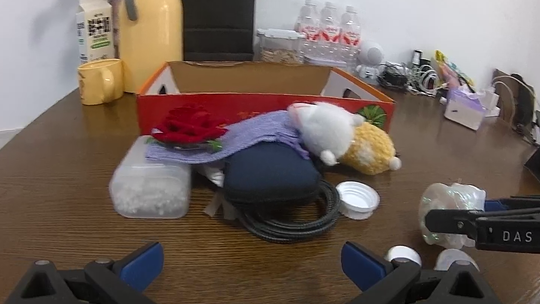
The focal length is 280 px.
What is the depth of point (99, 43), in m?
0.530
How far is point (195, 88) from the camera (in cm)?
50.9
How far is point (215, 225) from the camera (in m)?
0.223
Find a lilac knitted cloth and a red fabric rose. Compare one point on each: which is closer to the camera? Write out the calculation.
Lilac knitted cloth: at (274, 126), depth ≈ 24.8 cm
Red fabric rose: at (189, 124), depth ≈ 22.0 cm
Compare the depths: 22.0 < 24.8
Answer: red fabric rose
